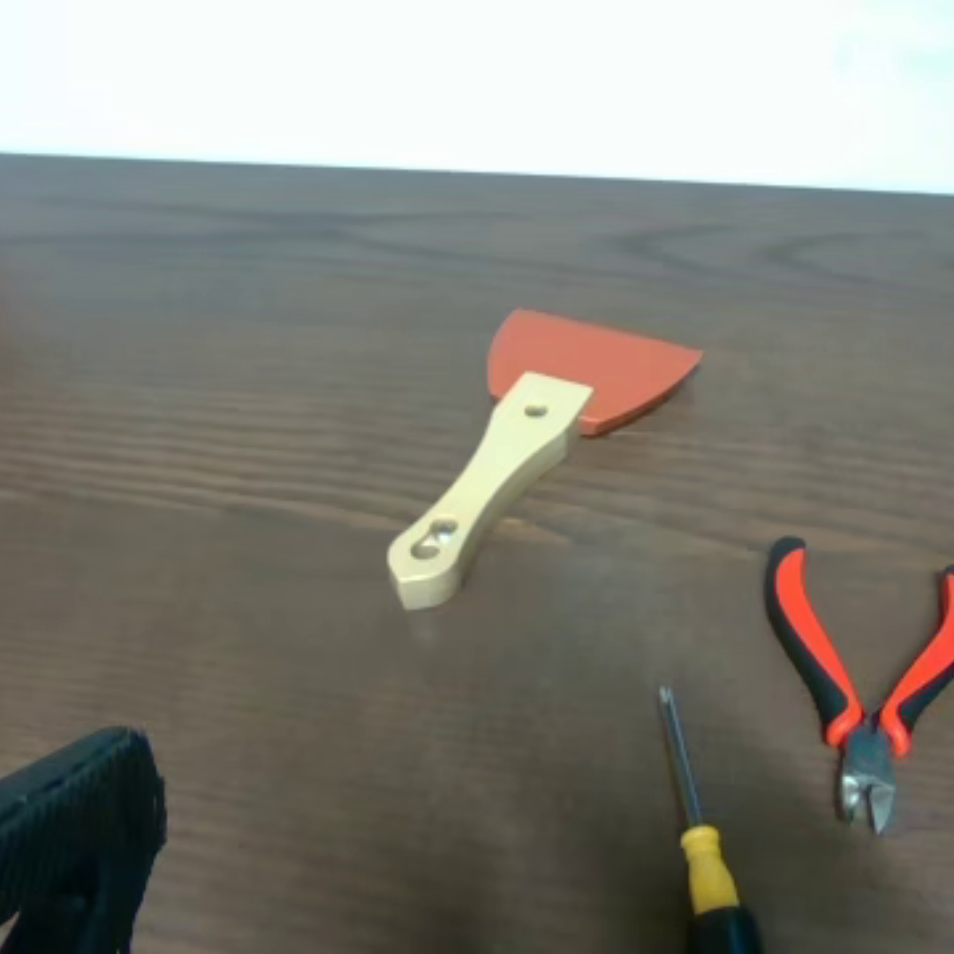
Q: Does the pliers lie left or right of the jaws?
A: right
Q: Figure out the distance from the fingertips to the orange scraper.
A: 0.302 metres
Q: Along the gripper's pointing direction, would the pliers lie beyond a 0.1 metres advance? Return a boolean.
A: true
